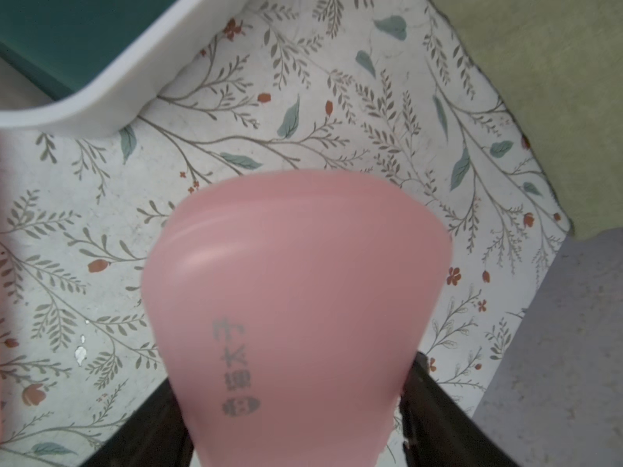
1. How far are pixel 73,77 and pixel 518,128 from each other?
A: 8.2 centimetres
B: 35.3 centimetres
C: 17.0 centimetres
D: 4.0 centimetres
B: 35.3 centimetres
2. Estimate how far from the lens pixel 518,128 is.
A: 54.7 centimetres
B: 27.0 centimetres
B: 27.0 centimetres
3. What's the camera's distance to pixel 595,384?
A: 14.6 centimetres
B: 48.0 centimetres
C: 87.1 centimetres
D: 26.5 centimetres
D: 26.5 centimetres
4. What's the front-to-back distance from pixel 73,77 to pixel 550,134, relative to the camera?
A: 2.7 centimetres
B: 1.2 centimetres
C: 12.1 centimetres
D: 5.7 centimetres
C: 12.1 centimetres
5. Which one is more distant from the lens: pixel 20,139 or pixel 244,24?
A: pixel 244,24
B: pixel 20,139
A: pixel 244,24
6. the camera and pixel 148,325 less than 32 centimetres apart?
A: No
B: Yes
B: Yes
